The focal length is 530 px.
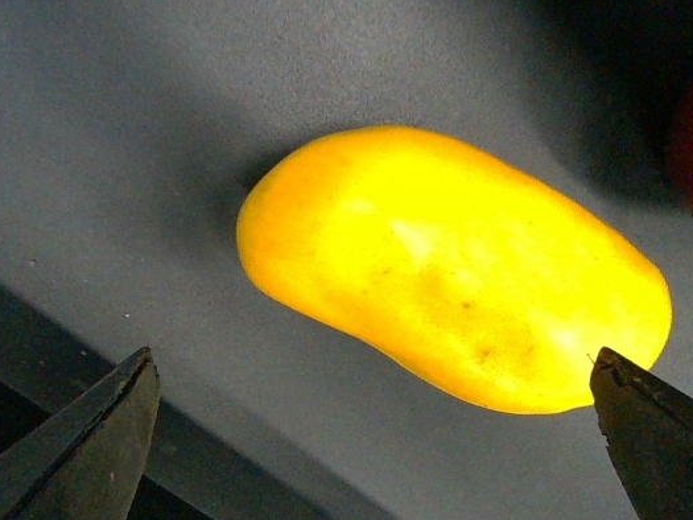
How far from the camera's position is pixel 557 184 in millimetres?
171

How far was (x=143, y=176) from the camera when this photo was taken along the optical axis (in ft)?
0.50

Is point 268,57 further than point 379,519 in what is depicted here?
No

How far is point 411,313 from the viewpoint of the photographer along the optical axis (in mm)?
124

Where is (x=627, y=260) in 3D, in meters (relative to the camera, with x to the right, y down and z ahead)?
(0.071, 0.000, 0.136)

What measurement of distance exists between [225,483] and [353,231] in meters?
0.12

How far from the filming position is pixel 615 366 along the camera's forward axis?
0.10 meters

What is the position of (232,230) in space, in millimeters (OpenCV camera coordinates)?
(-35, -9, 161)

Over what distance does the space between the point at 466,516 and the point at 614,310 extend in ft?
0.41

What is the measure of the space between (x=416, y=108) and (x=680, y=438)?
0.359ft

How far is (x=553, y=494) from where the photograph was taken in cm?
21.8

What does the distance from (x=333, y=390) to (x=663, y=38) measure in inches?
6.07

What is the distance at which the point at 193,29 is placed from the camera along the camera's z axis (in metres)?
0.14

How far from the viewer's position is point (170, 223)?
157 mm

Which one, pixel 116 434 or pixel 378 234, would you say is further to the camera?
pixel 378 234

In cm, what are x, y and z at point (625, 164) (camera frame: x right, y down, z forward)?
(9.0, -3.1, 17.2)

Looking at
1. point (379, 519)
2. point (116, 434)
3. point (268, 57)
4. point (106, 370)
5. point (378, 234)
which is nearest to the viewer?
point (116, 434)

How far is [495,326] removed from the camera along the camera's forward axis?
125 millimetres

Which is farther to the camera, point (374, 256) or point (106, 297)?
point (106, 297)

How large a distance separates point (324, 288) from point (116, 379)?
0.05 meters

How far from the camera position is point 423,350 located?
128 mm

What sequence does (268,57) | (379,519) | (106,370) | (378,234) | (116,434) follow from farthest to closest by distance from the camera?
(379,519) → (106,370) → (268,57) → (378,234) → (116,434)
